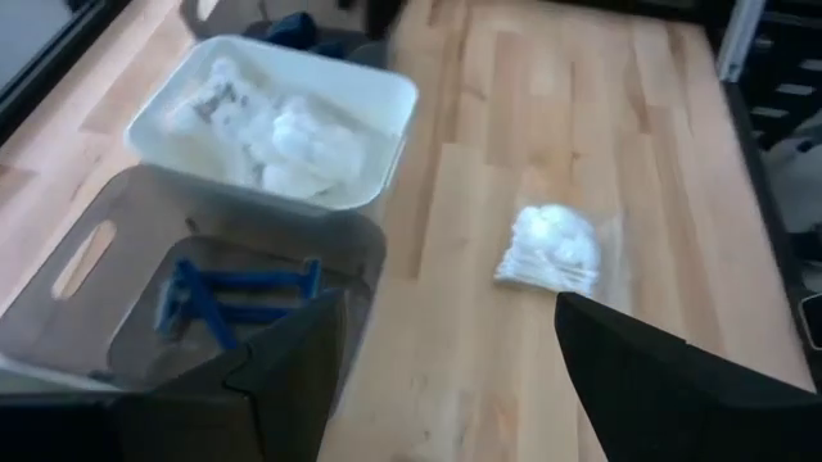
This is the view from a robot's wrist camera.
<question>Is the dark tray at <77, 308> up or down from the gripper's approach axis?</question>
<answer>down</answer>
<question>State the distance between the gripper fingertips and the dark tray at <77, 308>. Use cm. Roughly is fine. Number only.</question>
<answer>28</answer>
